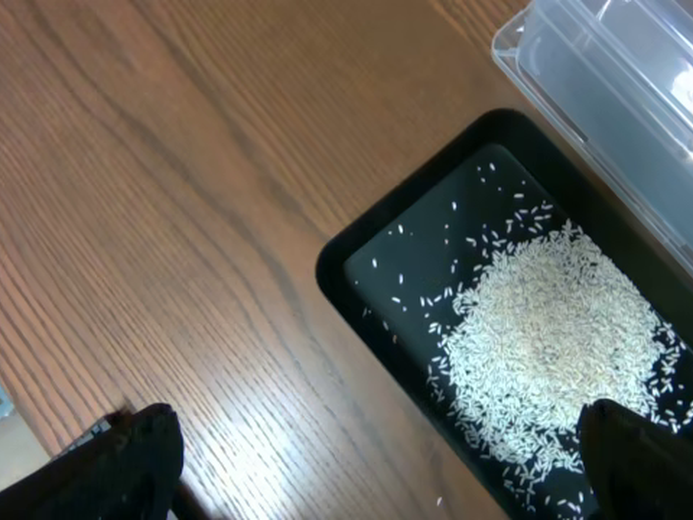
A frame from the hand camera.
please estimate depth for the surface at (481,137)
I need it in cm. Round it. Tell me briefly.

The depth is 35 cm.

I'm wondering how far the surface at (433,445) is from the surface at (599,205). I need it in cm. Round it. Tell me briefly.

Roughly 21 cm in a straight line.

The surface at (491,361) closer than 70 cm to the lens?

yes

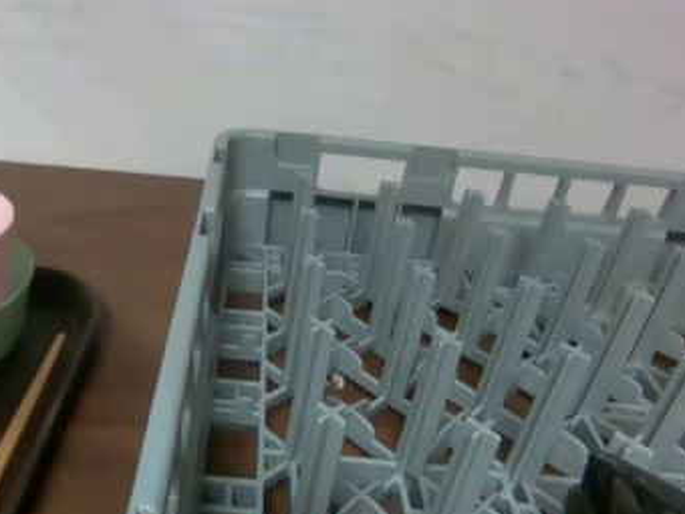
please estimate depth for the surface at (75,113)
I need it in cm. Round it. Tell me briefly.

The depth is 56 cm.

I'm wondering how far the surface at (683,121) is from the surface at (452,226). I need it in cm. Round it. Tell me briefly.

Roughly 30 cm in a straight line.

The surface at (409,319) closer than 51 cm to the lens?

yes

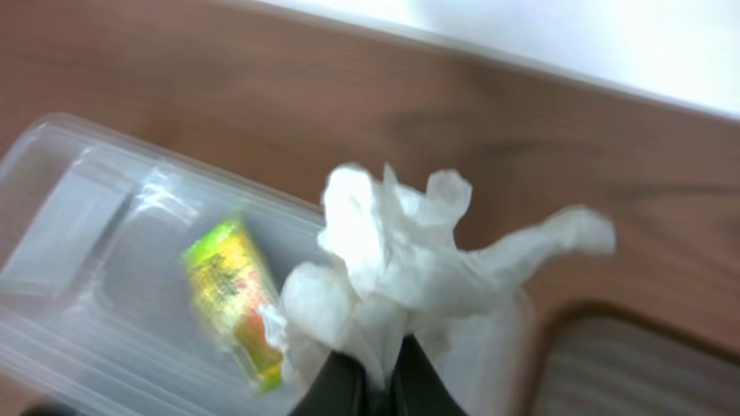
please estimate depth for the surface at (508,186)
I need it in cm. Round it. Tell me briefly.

The depth is 32 cm.

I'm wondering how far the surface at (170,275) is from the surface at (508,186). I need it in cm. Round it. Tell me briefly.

Roughly 29 cm in a straight line.

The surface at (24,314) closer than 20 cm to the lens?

no

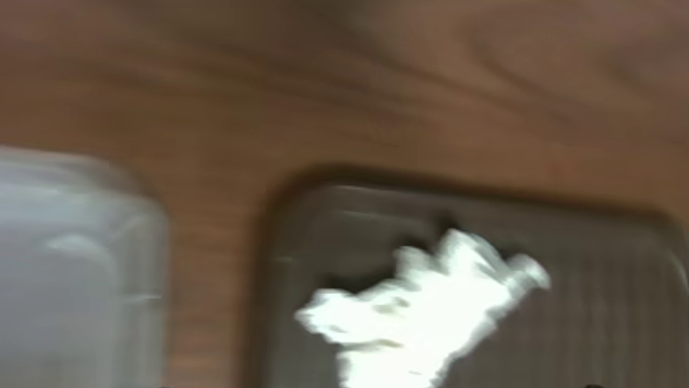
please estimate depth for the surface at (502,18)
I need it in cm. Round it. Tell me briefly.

The depth is 34 cm.

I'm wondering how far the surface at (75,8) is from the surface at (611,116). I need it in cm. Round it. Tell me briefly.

Roughly 32 cm in a straight line.

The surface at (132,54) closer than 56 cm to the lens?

yes

